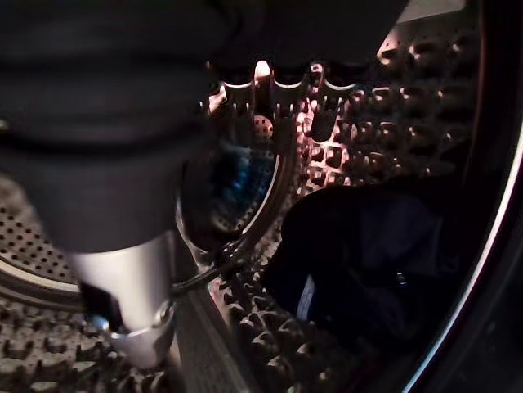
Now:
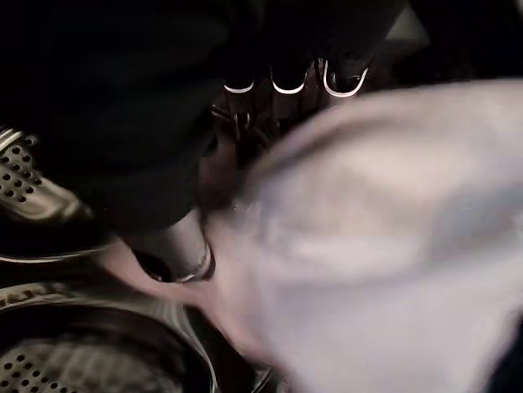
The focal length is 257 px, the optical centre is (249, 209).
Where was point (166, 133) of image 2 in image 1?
on the gripper
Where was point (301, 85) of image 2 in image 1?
moved
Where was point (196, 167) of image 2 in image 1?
on the gripper
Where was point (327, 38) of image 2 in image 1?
on the gripper
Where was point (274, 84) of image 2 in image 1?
on the gripper
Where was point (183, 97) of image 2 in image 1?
on the gripper
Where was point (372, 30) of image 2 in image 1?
on the gripper
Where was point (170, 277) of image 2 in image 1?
on the gripper
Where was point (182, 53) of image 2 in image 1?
on the gripper
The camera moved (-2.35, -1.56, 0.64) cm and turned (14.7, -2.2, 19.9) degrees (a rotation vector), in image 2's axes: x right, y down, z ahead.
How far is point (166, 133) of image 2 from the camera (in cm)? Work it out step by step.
Same point in image 1: it moves with the camera, so can't triangulate
Depth by eye ≈ 5.3 cm
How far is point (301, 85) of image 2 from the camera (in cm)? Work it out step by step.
Same point in image 1: it moved, so can't triangulate
Depth by eye ≈ 8.8 cm
